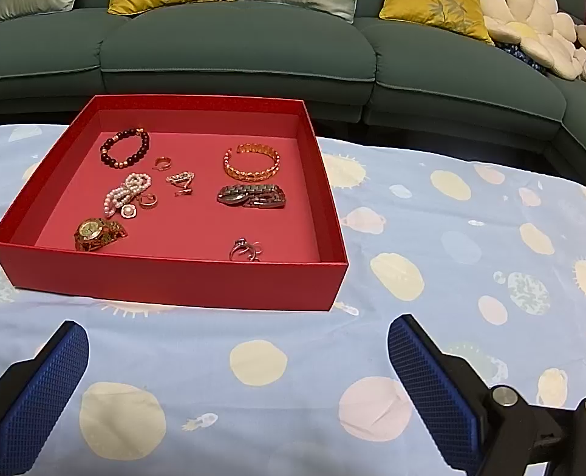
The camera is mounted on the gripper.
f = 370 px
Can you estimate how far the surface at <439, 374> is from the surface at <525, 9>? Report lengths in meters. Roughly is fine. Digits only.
1.66
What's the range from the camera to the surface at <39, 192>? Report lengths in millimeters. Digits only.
255
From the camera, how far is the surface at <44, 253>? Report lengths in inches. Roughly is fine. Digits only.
8
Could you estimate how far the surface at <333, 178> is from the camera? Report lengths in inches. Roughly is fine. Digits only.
15
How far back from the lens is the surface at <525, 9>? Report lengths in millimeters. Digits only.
1087
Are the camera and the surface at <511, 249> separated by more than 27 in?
No.
